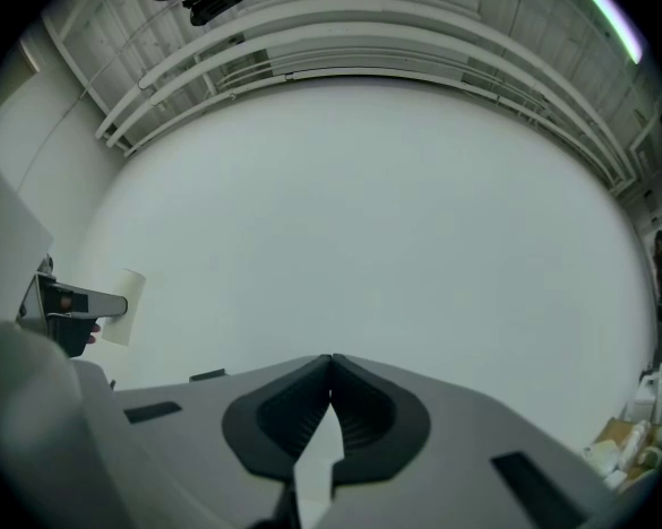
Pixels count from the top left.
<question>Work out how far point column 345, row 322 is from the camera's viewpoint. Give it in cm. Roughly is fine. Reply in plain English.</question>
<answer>The estimated depth of point column 345, row 322 from the camera is 27 centimetres.</answer>
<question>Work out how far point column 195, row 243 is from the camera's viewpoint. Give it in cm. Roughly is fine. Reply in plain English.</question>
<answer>The estimated depth of point column 195, row 243 from the camera is 35 centimetres.</answer>
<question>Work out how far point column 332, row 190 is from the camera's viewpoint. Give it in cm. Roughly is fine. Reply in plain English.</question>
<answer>The estimated depth of point column 332, row 190 from the camera is 36 centimetres.</answer>
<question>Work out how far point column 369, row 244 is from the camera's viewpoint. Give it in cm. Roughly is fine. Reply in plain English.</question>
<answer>The estimated depth of point column 369, row 244 from the camera is 31 centimetres.</answer>
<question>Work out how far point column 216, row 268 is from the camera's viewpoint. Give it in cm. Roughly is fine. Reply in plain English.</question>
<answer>The estimated depth of point column 216, row 268 from the camera is 32 centimetres.</answer>
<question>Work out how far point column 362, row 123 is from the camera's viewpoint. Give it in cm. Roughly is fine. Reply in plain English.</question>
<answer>The estimated depth of point column 362, row 123 from the camera is 46 centimetres.</answer>
